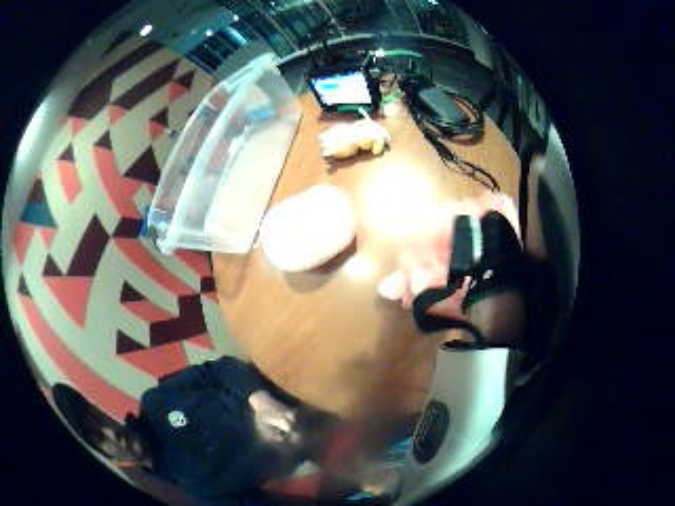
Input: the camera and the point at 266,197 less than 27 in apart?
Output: yes
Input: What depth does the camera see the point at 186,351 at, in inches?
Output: Roughly 39.9 in from the viewpoint.
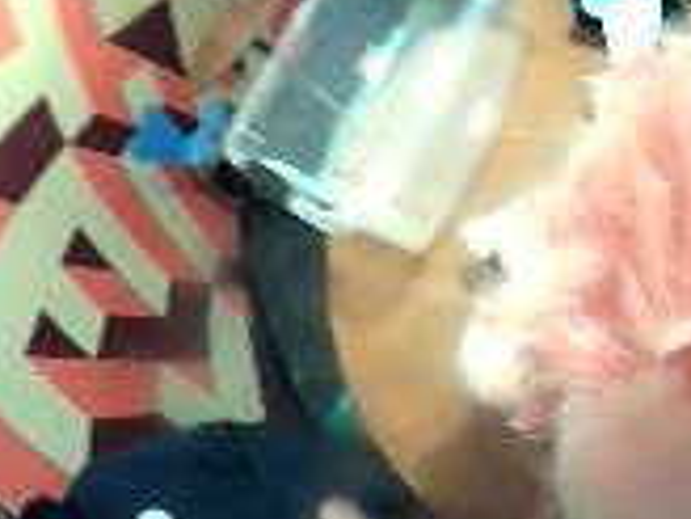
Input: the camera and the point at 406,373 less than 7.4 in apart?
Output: no
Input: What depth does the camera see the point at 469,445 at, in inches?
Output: Roughly 13.2 in from the viewpoint.
